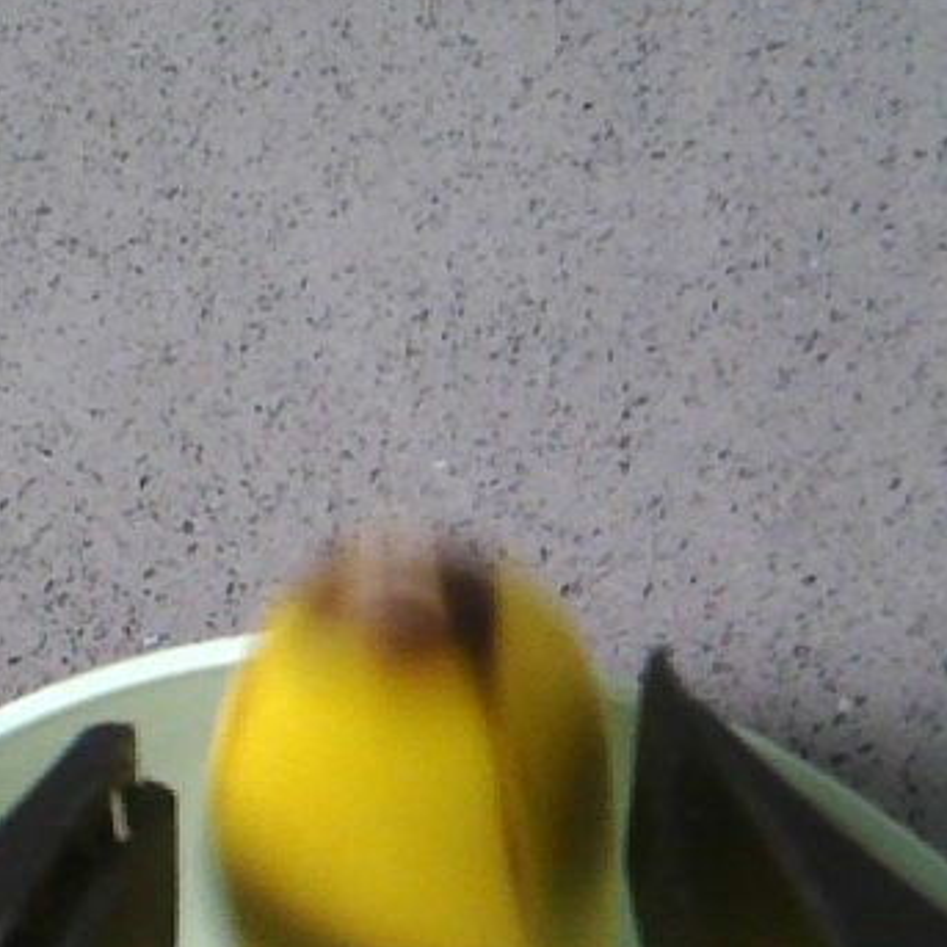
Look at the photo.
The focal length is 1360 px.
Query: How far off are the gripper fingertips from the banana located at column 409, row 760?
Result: 1.6 centimeters
